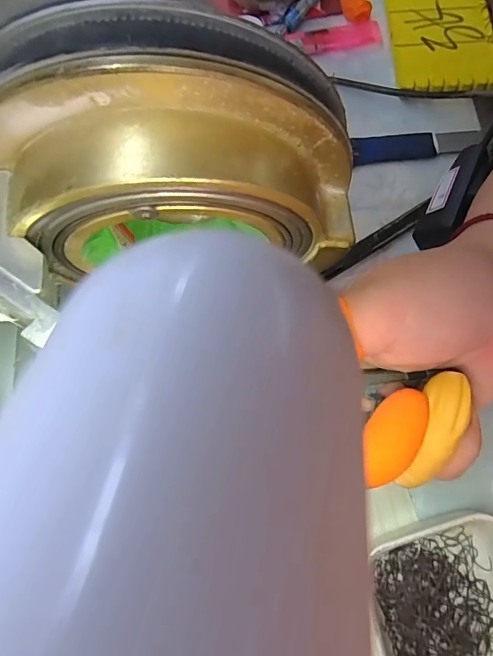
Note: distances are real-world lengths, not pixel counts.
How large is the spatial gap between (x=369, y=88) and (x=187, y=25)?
0.853ft

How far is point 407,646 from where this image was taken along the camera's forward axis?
235 mm

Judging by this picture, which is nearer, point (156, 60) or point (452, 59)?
point (156, 60)

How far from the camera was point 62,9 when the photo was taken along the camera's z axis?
96 millimetres

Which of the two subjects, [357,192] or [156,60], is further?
[357,192]

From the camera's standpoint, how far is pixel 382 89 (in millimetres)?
296

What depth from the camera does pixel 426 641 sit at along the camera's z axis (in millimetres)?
235

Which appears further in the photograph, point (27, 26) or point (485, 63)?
point (485, 63)

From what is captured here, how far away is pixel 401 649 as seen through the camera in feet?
0.772

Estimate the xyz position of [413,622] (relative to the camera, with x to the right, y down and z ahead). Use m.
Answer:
(0.092, 0.150, 0.236)

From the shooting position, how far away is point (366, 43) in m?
0.309

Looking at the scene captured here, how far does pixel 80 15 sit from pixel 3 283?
6.9 cm

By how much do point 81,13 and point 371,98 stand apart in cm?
27.5

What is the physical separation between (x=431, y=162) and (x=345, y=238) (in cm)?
19.6

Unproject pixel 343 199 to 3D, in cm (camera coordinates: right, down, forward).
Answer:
(3.8, -5.0, 14.9)

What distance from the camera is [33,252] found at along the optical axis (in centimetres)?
12.3

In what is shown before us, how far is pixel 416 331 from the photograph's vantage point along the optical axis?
0.407ft

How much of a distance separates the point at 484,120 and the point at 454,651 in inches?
13.52

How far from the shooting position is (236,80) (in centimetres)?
9.4

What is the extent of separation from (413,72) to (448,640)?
365 mm

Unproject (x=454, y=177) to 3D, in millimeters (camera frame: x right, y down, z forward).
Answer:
(130, -95, 235)
